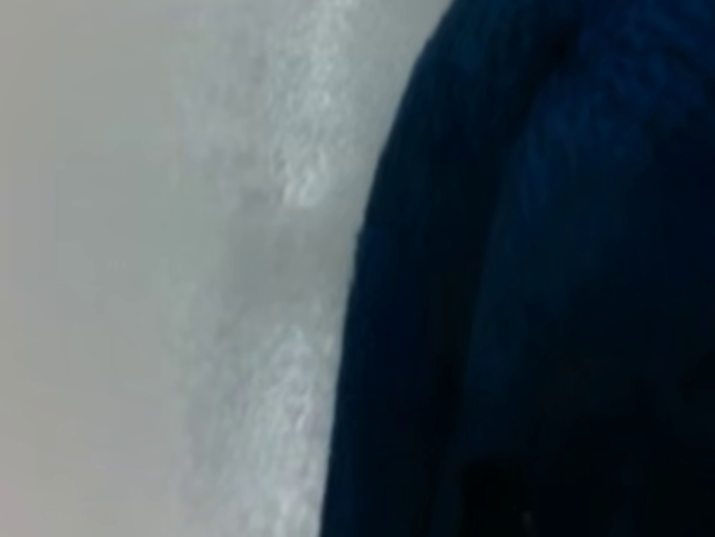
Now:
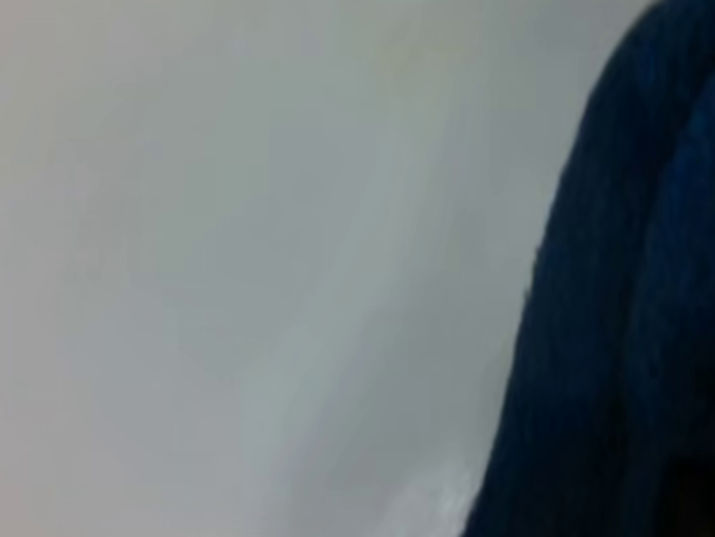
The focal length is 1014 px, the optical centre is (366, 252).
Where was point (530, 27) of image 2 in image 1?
out of view
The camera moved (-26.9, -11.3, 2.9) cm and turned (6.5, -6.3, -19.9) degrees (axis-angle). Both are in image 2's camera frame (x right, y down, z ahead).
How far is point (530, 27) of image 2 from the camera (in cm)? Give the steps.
Same point in image 1: out of view, so can't triangulate
Depth ≈ 12.6 cm
